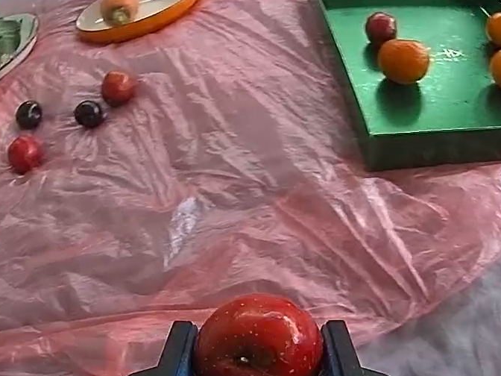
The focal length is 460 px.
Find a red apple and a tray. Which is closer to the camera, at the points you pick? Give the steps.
Red apple: pixel (258, 351), depth ≈ 9.9 cm
Tray: pixel (423, 0), depth ≈ 48.6 cm
Comparison: 9.9 < 48.6
Closer to the camera: red apple
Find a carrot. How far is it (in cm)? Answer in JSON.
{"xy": [121, 0], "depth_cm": 50.1}
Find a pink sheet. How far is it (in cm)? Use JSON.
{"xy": [10, 300], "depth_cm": 28.9}
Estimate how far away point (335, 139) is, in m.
0.342
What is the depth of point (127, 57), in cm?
43.8
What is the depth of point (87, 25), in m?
0.531
